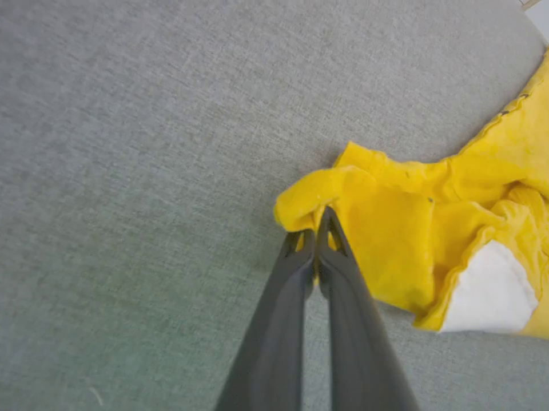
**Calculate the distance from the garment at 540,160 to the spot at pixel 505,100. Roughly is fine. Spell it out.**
Five centimetres

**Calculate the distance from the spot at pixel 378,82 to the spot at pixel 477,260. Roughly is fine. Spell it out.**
Eleven centimetres

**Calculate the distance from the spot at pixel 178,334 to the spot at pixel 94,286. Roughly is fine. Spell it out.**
Three centimetres

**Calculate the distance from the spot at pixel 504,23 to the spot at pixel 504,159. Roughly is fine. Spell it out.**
Fifteen centimetres

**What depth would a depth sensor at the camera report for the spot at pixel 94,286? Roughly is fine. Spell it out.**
Ten centimetres

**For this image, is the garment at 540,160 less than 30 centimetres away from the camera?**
Yes

